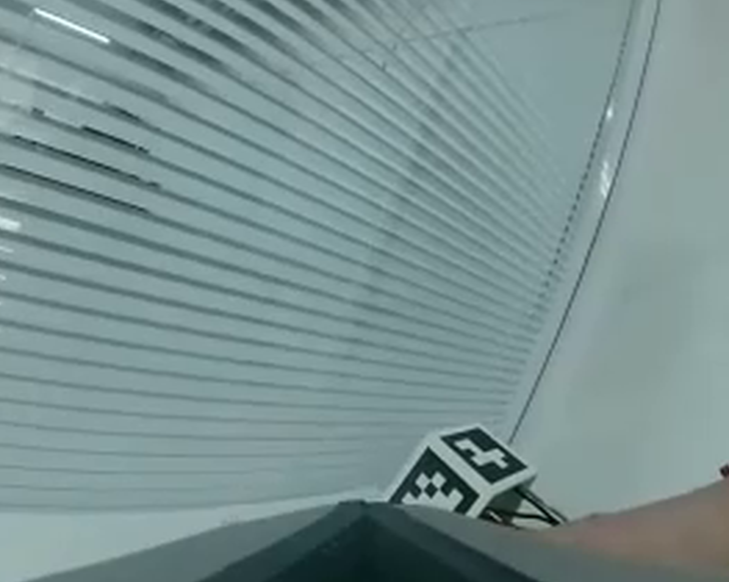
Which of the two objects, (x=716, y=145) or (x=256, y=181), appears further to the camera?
(x=716, y=145)

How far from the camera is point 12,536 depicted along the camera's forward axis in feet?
0.854

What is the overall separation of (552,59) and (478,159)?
0.256 meters

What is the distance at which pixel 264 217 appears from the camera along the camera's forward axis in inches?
15.22

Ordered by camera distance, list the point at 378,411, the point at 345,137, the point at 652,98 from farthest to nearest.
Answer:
the point at 652,98
the point at 378,411
the point at 345,137

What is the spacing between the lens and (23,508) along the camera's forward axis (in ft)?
0.965

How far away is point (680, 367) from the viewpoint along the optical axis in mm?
768

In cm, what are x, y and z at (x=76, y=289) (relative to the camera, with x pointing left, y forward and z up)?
(23.1, 29.7, 0.2)

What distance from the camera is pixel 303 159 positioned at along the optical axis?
39.4 cm

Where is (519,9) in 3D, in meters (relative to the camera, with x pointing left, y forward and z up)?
(-0.225, 0.524, 0.410)

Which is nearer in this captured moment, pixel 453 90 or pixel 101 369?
pixel 101 369

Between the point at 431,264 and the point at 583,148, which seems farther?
the point at 583,148

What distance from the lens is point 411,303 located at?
21.58 inches

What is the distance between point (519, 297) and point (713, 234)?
511 millimetres

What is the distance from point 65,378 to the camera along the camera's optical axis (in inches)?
12.05

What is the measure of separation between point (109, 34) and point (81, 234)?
0.512ft

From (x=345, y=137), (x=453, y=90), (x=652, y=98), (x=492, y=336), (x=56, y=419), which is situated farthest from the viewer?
(x=652, y=98)

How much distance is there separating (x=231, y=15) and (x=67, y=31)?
133mm

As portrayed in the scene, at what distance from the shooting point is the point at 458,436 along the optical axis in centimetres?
29.8

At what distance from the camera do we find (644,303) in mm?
799

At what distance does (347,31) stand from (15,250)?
0.356 metres

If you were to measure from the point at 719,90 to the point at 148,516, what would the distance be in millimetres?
1353

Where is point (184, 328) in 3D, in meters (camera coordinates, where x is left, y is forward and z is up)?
(0.165, 0.365, -0.034)
